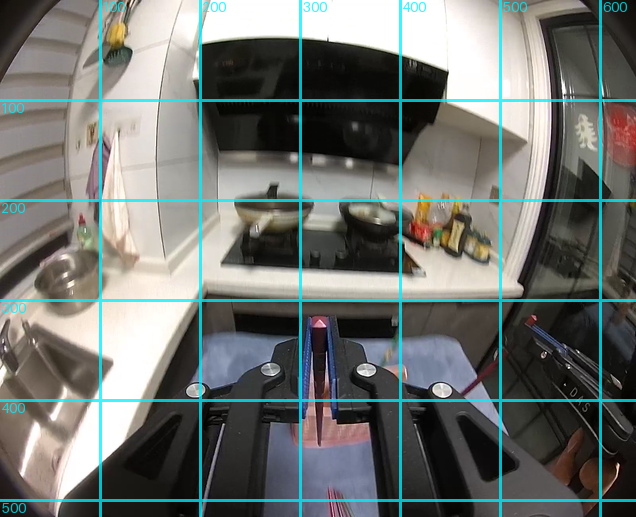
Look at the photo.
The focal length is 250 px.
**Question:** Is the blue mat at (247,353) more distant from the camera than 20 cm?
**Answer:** Yes.

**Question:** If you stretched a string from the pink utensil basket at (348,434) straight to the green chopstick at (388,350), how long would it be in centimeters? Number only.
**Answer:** 26.6

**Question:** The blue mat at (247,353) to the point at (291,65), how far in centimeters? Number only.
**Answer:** 87.8

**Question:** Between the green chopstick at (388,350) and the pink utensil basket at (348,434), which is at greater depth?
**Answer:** green chopstick

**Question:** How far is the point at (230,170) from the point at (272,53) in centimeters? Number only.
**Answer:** 64.8

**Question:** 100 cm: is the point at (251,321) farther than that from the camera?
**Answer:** No.

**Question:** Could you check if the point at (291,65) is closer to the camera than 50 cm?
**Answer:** No.

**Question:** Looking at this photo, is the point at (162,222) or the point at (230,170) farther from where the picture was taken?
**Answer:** point at (230,170)

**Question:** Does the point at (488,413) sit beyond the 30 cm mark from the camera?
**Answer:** Yes.

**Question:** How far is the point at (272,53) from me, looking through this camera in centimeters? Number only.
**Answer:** 58.4

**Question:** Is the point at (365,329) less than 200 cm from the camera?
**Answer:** Yes.

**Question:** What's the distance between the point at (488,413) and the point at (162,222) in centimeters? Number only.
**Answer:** 103.6

